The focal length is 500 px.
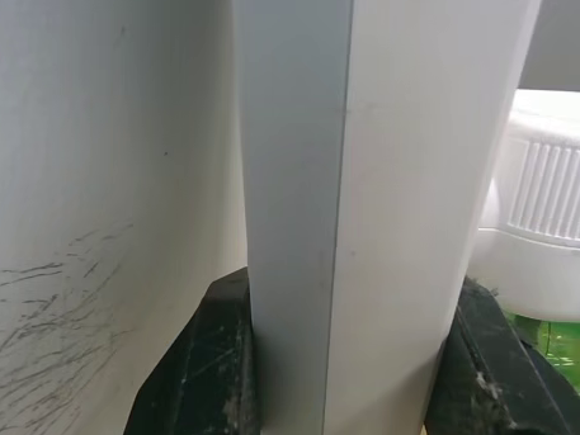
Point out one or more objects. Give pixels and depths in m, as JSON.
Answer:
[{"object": "strip", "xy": [378, 188], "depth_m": 0.057}]

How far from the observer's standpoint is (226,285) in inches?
3.15

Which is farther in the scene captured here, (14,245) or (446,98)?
(14,245)

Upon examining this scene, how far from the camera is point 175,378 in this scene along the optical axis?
63 millimetres

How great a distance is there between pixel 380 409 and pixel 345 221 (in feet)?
0.105

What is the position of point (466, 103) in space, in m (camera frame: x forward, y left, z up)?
(0.056, -0.019, 0.013)

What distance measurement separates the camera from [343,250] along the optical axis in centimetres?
6.0

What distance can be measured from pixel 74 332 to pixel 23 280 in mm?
18

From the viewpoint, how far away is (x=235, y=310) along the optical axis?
7.3cm

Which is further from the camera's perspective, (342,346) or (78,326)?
(78,326)

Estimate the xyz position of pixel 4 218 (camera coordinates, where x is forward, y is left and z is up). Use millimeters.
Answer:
(74, 42, 0)

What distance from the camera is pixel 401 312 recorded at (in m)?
0.064

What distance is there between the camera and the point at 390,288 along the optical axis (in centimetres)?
6.2

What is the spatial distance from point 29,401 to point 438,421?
69 millimetres

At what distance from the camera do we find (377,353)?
0.067m

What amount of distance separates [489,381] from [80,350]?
7.4 cm

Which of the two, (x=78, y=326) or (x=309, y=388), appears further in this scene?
(x=78, y=326)

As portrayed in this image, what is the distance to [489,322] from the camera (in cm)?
6.9
